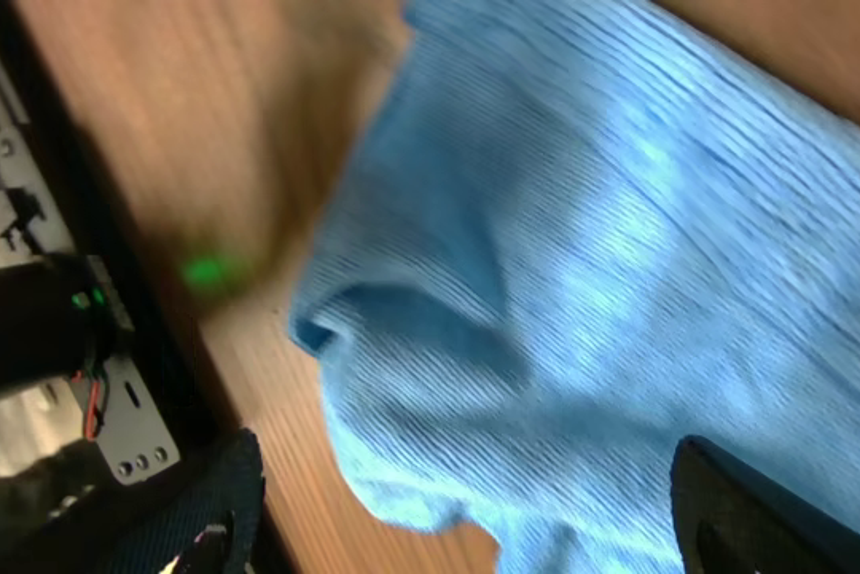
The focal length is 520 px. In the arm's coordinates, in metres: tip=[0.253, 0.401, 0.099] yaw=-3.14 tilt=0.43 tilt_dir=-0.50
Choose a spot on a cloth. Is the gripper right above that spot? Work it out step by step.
Cloth: at (637, 262)
Where the gripper would land: (573, 317)
Gap right in the image ≈ 0.021 m
Gap up in the image ≈ 0.023 m
Image right, in the arm's axes = (cos(yaw), sin(yaw)) = (cos(-3.14), sin(-3.14)) = (-1.000, -0.002)
Image up, in the arm's axes = (-sin(yaw), cos(yaw)) = (0.002, -1.000)
Move = gap right × image right + gap up × image up = 0.021 × (-1.000, -0.002) + 0.023 × (0.002, -1.000) = (-0.021, -0.023) m
Target = tip + move = (0.253, 0.401) + (-0.021, -0.023) = (0.232, 0.378) m
Distance to move = √((-0.021)² + (-0.023)²) = 0.031 m
Lined up (within 0.02 m)? 0.031 ≥ 0.02, so no
